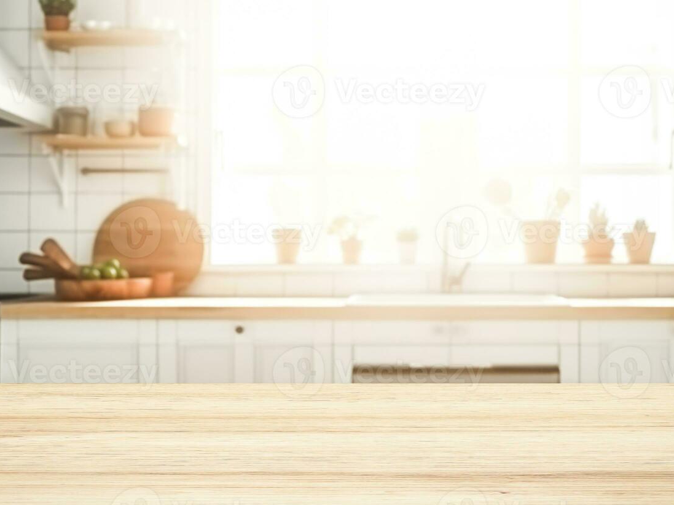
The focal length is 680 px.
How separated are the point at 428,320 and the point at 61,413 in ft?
5.20

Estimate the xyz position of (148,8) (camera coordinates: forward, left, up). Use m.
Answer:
(2.95, 0.82, 1.06)

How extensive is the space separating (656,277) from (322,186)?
1486mm

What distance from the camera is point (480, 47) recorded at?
300 centimetres

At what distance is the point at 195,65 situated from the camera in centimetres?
297

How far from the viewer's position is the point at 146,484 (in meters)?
0.49

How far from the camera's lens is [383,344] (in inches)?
87.8

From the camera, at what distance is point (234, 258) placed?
3061 mm

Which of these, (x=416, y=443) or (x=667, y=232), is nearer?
(x=416, y=443)

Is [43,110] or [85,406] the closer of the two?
[85,406]

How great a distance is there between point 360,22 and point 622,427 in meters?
2.69

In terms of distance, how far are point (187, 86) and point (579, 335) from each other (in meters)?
1.91

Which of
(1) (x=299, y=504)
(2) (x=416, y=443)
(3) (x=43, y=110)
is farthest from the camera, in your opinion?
(3) (x=43, y=110)

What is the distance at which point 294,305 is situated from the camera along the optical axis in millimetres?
2286

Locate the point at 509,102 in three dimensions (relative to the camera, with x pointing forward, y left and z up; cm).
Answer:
(303, -77, 67)

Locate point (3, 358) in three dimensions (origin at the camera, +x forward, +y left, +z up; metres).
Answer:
(2.22, 1.09, -0.35)

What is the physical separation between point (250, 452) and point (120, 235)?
2.49m

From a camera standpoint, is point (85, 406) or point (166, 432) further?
point (85, 406)

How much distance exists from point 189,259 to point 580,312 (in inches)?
62.1

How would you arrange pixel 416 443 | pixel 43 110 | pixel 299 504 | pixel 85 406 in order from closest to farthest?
pixel 299 504 → pixel 416 443 → pixel 85 406 → pixel 43 110

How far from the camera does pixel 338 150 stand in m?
3.06

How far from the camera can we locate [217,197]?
9.97 ft

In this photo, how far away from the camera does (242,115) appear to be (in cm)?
306
